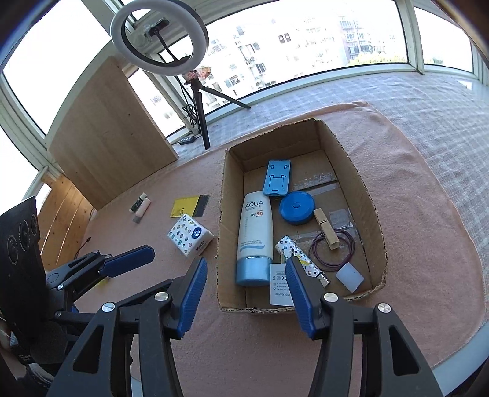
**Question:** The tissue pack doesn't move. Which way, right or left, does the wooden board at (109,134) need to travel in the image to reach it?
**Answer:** right

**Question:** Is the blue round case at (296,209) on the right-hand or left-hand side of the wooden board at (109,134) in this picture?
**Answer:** right

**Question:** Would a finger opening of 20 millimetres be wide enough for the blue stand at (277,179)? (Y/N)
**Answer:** N

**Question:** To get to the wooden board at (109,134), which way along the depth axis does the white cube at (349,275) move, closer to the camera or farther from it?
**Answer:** farther

